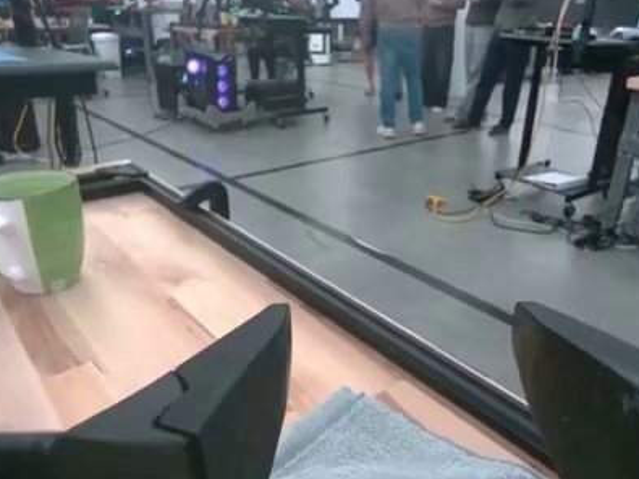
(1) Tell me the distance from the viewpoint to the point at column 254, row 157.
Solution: 4.1 metres
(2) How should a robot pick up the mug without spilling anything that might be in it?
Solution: Grip it firmly and keep it upright
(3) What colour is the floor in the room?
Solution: Grey
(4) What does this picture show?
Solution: A robot gripper is over a wooden tabletop with a mug and a cloth on it, while people stand among desks and equipment in the background.
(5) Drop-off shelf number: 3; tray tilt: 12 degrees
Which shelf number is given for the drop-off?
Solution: The drop-off shelf is number 3.
